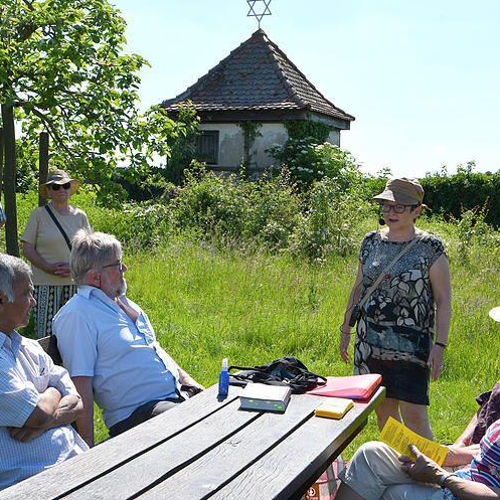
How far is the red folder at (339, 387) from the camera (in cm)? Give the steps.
Edge pixels: (307, 391), (375, 391)
True span ~ 36.5 cm
Span in the image = 375 - 307 = 68 px
Focal length ~ 640 px
Distance = focal length * true span / span in the image = 640 * 36.5 / 68 = 343.5 cm
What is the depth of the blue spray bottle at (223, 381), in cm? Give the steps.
Edge pixels: (225, 357), (223, 399)
True span ~ 21.2 cm
Span in the image = sqrt((225 - 223)**2 + (399 - 357)**2) = 42 px
Distance = focal length * true span / span in the image = 640 * 21.2 / 42 = 323.0 cm
